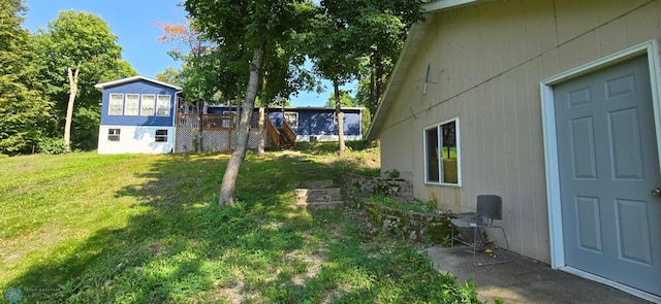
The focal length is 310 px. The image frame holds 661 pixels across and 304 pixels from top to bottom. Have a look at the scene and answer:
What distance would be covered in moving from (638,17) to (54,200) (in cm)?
1177

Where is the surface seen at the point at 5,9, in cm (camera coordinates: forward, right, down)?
(2077, -2171, -953)

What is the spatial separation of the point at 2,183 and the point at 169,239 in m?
9.49

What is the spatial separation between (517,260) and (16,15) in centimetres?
3186

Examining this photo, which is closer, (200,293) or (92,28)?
(200,293)

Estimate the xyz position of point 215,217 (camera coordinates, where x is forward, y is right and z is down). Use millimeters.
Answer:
(6285, -2329, 1337)

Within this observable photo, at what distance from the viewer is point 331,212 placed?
7070 millimetres

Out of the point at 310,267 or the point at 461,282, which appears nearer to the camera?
the point at 461,282

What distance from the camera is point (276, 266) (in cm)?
409

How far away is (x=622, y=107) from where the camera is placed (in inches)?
109

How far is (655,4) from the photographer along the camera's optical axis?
2.46m

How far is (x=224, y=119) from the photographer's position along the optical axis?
19188 millimetres

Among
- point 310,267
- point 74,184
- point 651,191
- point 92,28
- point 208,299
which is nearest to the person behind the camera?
point 651,191

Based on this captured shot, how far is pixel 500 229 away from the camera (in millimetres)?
4223

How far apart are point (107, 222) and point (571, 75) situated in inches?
323

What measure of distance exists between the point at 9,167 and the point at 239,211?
14101 millimetres

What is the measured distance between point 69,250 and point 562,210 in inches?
284

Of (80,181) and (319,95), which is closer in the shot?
(80,181)

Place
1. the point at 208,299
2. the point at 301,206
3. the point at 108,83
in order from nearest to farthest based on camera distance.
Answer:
the point at 208,299, the point at 301,206, the point at 108,83

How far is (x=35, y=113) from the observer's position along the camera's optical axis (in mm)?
20969

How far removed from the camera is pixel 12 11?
21.2 metres

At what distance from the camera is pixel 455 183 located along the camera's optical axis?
5.46 m

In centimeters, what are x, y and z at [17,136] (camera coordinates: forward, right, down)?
(2073, -2092, -103)
